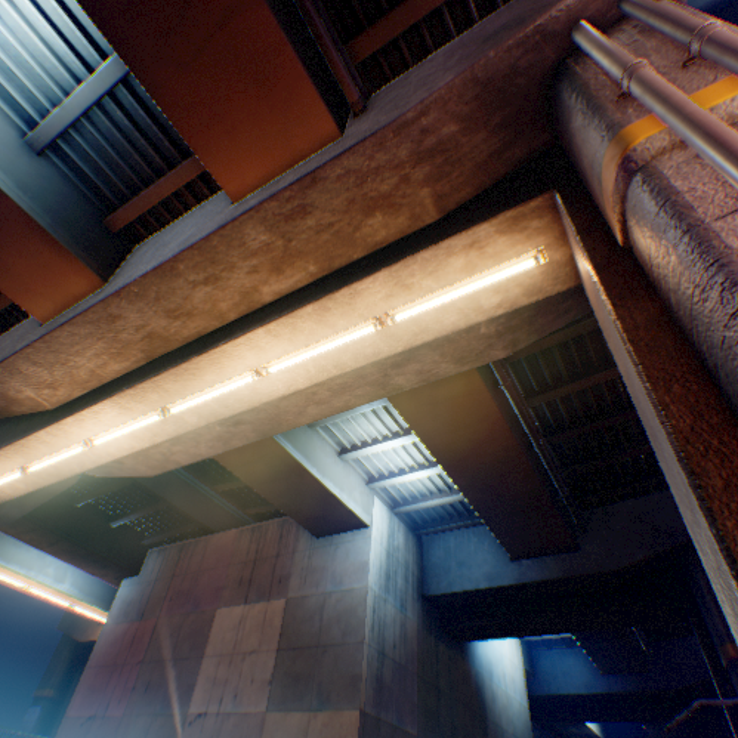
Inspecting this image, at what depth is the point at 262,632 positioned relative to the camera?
47.0 feet

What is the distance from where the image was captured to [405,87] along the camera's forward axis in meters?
6.82

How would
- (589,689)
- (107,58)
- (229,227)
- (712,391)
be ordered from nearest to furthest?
1. (712,391)
2. (229,227)
3. (107,58)
4. (589,689)

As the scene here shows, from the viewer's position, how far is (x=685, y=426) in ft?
10.3

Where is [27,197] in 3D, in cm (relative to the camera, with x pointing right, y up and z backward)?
(-598, 299, -818)

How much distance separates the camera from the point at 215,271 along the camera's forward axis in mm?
7680

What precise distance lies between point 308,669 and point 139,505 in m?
9.78

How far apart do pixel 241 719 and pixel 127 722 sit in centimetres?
484

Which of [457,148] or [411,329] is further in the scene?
[411,329]

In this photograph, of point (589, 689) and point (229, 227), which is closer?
point (229, 227)

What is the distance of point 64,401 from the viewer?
10.3m

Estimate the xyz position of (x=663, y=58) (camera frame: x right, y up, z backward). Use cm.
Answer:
(277, 292, -464)

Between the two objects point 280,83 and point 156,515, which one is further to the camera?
point 156,515

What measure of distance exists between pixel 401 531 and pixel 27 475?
11.4 meters

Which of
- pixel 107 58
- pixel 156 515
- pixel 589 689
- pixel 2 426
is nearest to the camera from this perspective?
pixel 107 58

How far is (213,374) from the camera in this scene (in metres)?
8.46

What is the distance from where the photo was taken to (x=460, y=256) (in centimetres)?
653

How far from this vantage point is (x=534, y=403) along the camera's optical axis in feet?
40.6

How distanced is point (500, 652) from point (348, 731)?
12.8m

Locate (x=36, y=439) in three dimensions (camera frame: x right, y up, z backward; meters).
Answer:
(-7.44, -1.59, -10.30)

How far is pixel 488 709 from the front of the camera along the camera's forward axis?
1823cm

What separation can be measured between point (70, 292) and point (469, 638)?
55.5 ft

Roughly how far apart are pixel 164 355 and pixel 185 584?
40.3ft
